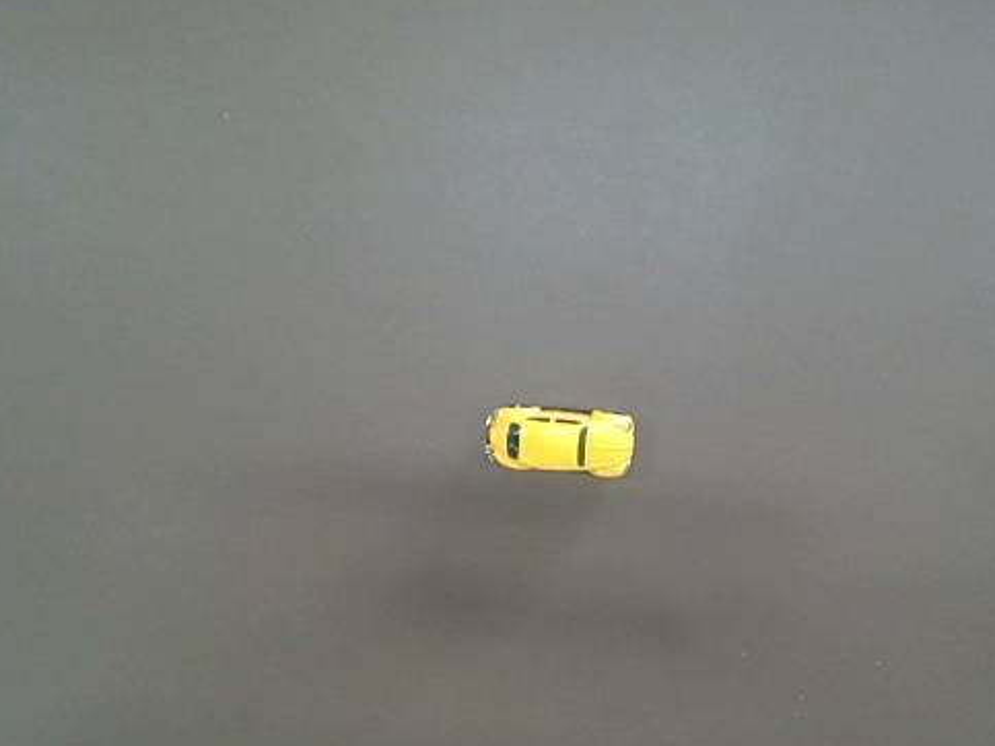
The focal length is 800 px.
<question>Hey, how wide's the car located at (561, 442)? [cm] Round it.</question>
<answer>4 cm</answer>
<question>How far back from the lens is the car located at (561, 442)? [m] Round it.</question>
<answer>0.57 m</answer>
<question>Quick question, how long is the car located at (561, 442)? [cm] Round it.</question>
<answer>11 cm</answer>
